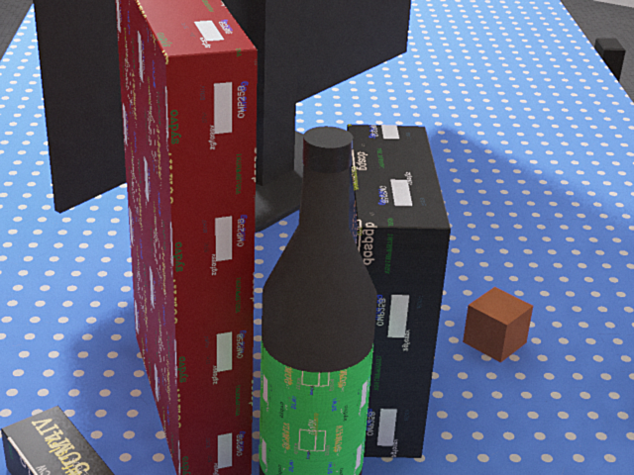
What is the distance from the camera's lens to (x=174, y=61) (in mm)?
608

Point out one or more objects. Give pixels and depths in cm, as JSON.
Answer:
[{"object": "bottle", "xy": [317, 328], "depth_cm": 65.7}]

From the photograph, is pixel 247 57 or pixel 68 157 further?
pixel 68 157

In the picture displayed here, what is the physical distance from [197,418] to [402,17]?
72.8 cm

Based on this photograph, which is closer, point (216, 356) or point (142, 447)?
point (216, 356)

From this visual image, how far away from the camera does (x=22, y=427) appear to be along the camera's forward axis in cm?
77.7

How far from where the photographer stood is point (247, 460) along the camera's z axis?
0.793 m

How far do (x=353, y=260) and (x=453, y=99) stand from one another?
805 mm

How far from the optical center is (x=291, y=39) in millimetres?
1116

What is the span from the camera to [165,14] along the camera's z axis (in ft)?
2.178

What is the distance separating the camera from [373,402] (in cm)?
79.4

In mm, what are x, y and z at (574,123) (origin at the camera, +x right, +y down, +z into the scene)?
(338, -151, 1375)

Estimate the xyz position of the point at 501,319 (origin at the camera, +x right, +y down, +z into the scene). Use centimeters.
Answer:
(16.3, 7.2, 92.0)

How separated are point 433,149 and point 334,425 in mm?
647

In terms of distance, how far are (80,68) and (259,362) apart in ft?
1.006

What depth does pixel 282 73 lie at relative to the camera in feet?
3.695

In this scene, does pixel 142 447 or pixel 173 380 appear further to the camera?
pixel 142 447

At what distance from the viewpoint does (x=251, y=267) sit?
0.701 meters
